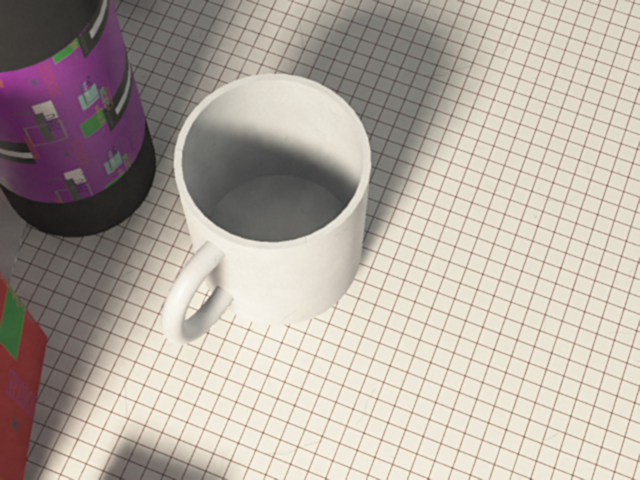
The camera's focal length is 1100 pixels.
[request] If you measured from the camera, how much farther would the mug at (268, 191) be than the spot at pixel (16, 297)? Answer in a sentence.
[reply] Relative to the spot at pixel (16, 297), the mug at (268, 191) is further back by 8.2 cm.
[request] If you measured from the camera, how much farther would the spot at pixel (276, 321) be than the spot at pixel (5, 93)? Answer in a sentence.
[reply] Relative to the spot at pixel (5, 93), the spot at pixel (276, 321) is further back by 10.6 cm.
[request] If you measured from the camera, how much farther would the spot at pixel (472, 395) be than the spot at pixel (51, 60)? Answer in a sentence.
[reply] Relative to the spot at pixel (51, 60), the spot at pixel (472, 395) is further back by 10.7 cm.
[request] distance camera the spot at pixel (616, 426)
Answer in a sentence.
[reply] Along the camera's viewing axis, the spot at pixel (616, 426) is 49.7 cm out.
